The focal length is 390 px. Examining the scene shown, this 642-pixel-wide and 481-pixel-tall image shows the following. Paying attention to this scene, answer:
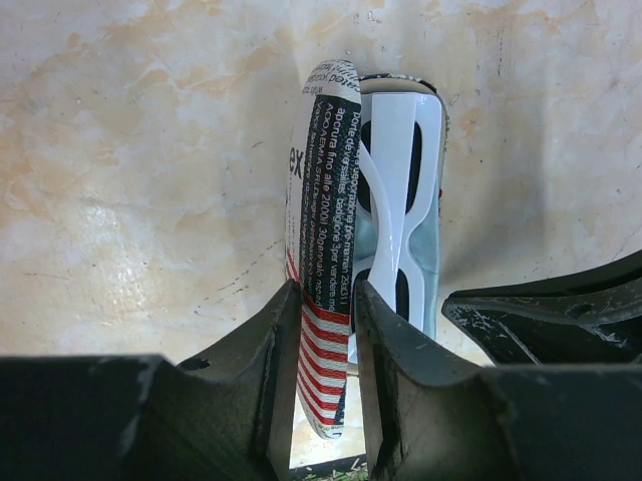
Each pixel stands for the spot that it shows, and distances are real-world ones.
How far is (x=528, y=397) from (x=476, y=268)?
214 millimetres

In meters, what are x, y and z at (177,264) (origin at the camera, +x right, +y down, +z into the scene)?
(-0.080, 0.012, 0.210)

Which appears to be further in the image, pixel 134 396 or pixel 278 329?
pixel 278 329

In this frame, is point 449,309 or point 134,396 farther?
point 449,309

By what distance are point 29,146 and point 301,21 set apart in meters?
0.142

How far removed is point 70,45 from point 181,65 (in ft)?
0.158

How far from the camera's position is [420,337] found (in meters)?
0.092

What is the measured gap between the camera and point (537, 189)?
8.75 inches

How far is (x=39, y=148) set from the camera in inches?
7.30

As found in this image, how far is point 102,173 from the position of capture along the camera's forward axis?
192 millimetres

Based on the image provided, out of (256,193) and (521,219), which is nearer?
(256,193)

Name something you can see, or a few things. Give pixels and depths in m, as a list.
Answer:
- sunglasses (389, 140): 0.170 m
- case (323, 170): 0.128 m

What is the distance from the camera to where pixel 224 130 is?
193 millimetres

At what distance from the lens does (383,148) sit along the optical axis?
17.0cm

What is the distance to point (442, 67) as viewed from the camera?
0.196 meters

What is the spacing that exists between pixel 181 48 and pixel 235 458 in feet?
0.590

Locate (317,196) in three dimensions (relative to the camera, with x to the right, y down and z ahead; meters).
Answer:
(-0.003, -0.015, 0.131)

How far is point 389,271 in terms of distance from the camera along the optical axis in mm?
184
